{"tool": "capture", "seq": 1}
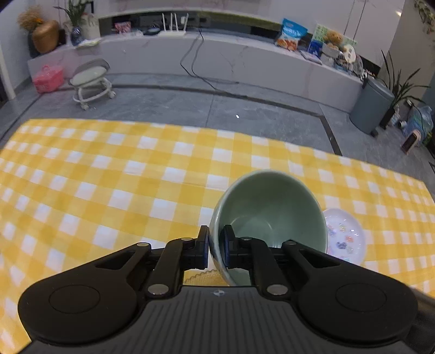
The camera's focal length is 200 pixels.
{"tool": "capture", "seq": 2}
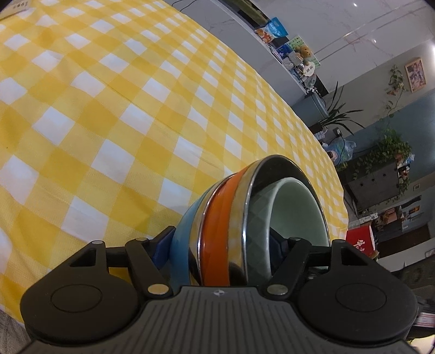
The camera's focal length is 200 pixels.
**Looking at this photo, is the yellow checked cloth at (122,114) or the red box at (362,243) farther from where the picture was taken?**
The red box

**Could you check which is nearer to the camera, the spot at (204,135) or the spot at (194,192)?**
The spot at (194,192)

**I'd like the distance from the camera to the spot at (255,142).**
~0.305 metres

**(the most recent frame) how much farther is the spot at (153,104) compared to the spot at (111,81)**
~0.028 metres

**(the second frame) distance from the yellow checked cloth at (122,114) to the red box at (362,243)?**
~0.619 metres

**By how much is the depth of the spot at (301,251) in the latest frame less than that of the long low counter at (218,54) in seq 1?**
1.096 metres

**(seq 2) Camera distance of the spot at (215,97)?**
~0.274 metres

